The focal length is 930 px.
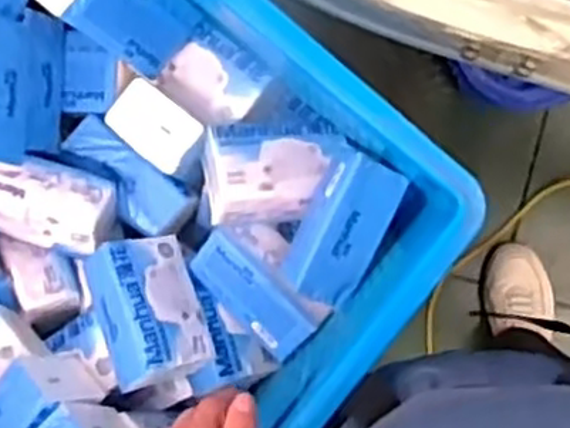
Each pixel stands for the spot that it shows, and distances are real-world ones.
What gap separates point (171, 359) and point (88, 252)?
14.0 cm

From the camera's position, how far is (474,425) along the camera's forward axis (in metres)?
0.494

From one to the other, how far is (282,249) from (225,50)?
20.8 cm

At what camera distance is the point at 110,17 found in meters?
0.863

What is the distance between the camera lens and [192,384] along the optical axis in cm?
97.9

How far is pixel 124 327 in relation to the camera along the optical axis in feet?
3.005

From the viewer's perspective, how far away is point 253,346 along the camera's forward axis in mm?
967

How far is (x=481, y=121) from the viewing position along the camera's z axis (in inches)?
55.21

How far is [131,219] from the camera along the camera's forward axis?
3.195 ft

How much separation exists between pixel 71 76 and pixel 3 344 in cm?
28.3

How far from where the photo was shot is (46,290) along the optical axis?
0.975m

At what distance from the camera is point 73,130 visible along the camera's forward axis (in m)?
0.991

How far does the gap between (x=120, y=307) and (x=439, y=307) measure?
2.132 feet

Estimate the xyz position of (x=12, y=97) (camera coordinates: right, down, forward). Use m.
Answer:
(-0.257, -0.110, 0.902)

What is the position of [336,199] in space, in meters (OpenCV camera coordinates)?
(0.046, -0.013, 0.834)

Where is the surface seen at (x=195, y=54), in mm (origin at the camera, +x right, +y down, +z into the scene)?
(-88, -159, 941)
